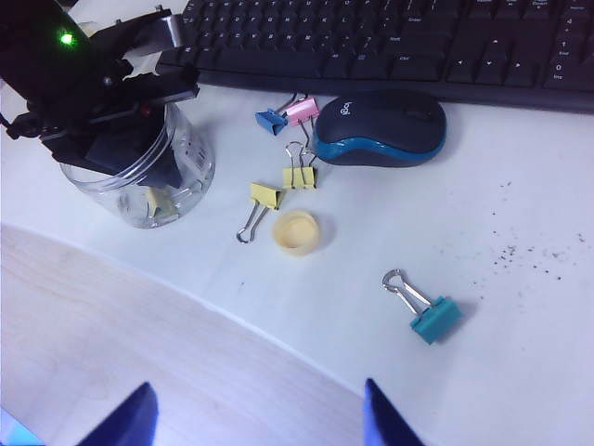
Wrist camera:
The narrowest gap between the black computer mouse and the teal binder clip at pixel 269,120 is 50 mm.
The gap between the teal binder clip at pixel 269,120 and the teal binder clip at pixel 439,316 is 170 mm.
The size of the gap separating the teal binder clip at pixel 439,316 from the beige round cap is 60 mm.
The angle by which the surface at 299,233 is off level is 9 deg.
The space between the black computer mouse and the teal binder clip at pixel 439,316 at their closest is 83 mm.
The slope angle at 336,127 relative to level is 26 deg.
